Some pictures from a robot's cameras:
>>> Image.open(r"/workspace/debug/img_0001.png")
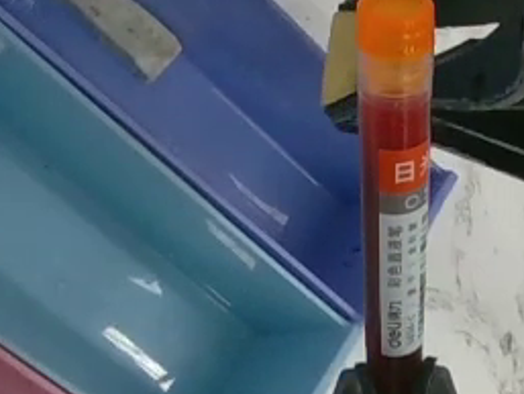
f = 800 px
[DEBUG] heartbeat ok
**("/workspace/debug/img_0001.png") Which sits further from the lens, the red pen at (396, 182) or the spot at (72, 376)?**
the spot at (72, 376)

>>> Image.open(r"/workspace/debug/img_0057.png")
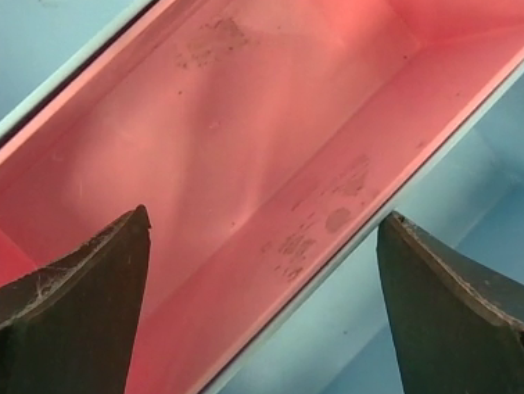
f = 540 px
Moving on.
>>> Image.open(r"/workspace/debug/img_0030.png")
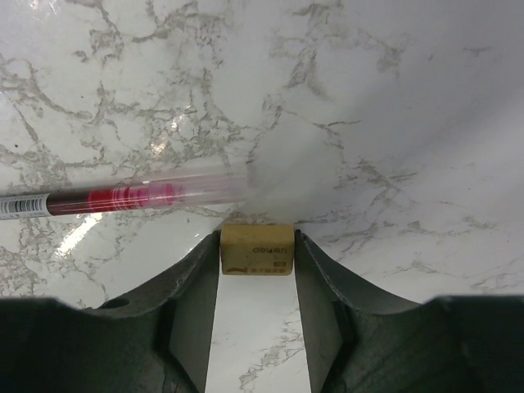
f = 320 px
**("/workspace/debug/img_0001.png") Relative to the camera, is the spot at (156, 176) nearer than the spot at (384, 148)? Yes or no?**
no

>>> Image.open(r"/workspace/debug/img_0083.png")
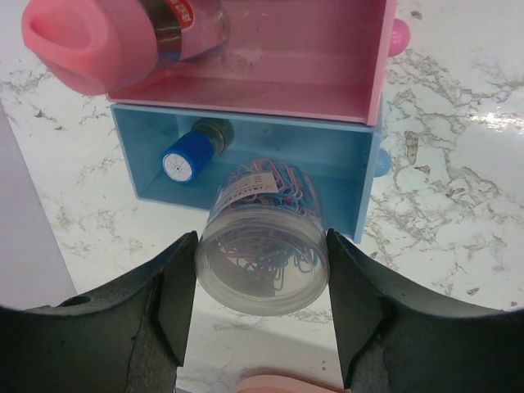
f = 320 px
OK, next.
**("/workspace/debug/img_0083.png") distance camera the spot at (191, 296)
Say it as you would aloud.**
twelve centimetres

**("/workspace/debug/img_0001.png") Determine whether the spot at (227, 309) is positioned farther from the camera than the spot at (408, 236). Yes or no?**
yes

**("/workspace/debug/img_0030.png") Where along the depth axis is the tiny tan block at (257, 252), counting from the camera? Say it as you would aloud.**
fourteen centimetres

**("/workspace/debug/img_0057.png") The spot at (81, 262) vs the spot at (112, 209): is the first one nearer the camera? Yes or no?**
yes

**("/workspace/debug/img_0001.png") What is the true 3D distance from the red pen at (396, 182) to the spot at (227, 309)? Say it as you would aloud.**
twenty-four centimetres

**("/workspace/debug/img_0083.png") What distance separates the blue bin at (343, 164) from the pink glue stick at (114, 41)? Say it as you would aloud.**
eighteen centimetres

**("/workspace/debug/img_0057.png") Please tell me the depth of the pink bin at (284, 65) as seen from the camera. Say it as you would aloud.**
nineteen centimetres

